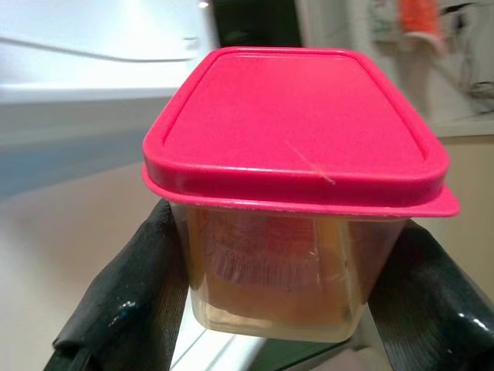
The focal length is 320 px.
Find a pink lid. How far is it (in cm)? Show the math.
Pixel: (301, 131)
Opposite edges: (153, 125), (433, 135)
Apparent span = √((433 - 153)² + (135 - 125)²) = 280 px
Physical span ≈ 6.1 cm
Depth = focal length · physical span / apparent span = 320 · 6.1 / 280 = 7.0 cm
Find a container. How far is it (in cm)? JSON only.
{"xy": [294, 162], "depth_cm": 5.9}
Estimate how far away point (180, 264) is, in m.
0.079
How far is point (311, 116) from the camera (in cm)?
7.6
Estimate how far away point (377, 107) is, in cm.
7.9
